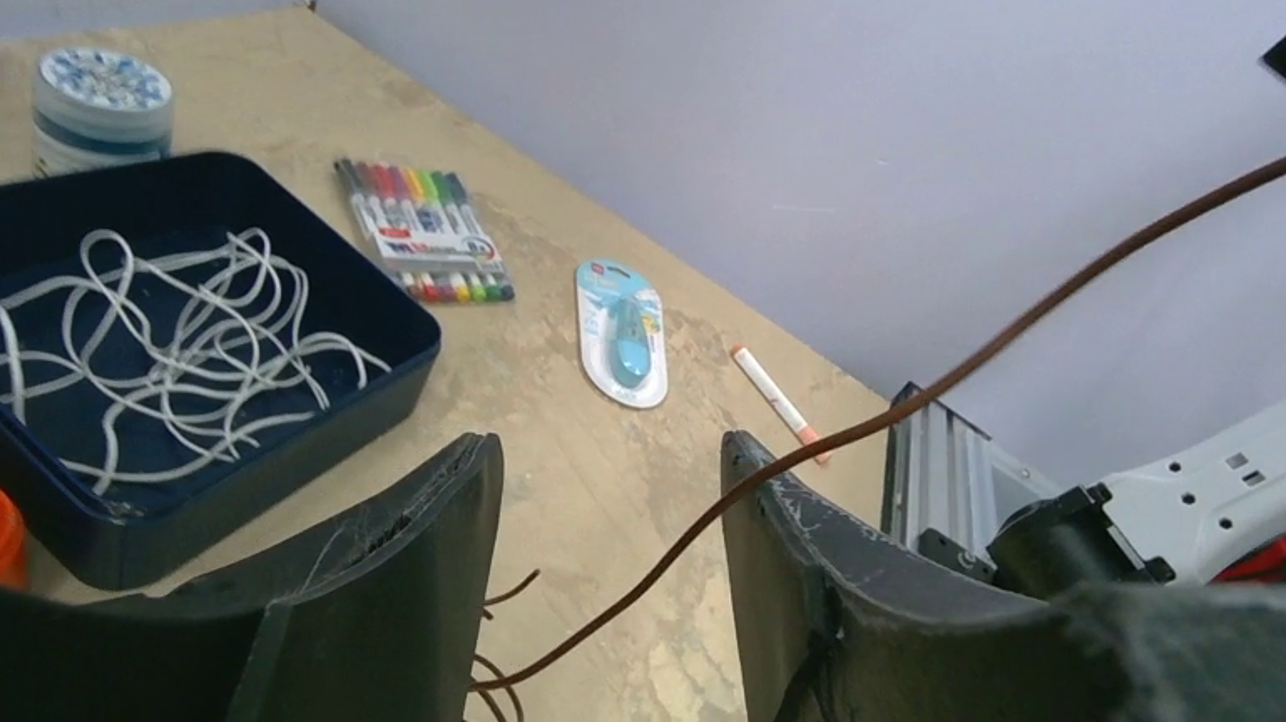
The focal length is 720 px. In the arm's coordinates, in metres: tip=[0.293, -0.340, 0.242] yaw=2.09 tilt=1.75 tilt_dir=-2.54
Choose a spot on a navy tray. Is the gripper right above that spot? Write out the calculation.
Navy tray: pixel (121, 537)
Spot straight below the gripper: below the image
Offset right in the image ≈ -0.120 m
Offset up in the image ≈ 0.063 m
Image right, in the arm's axes = (cos(yaw), sin(yaw)) = (cos(2.09), sin(2.09)) = (-0.496, 0.868)
Image up, in the arm's axes = (-sin(yaw), cos(yaw)) = (-0.868, -0.496)
Move = offset right × image right + offset up × image up = -0.120 × (-0.496, 0.868) + 0.063 × (-0.868, -0.496) = (0.005, -0.135) m
Target = tip + move = (0.293, -0.340) + (0.005, -0.135) = (0.298, -0.475) m
Length of the move = √(0.005² + (-0.135)²) = 0.135 m
Lined up (within 0.02 m)? 0.135 ≥ 0.02, so no
